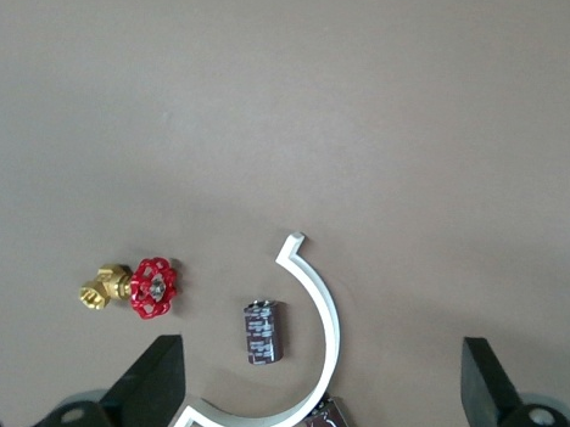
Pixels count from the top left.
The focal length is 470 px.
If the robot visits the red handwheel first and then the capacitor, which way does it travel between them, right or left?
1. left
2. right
2. right
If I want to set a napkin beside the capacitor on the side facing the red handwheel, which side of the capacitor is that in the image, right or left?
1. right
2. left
2. left
